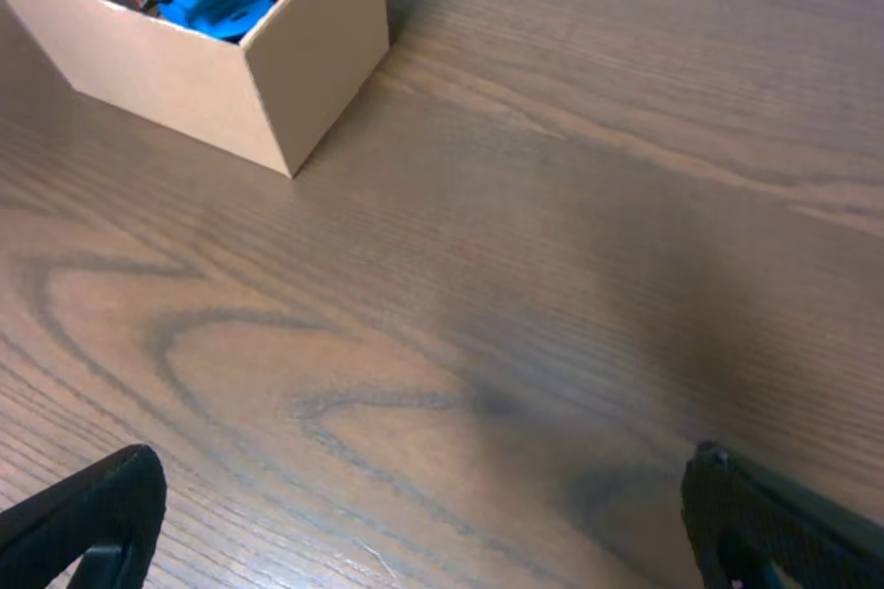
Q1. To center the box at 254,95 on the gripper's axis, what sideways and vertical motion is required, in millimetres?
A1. The gripper should go 87mm left and 50mm up.

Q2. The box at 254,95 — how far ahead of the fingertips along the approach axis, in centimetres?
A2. 22.1cm in the pointing direction.

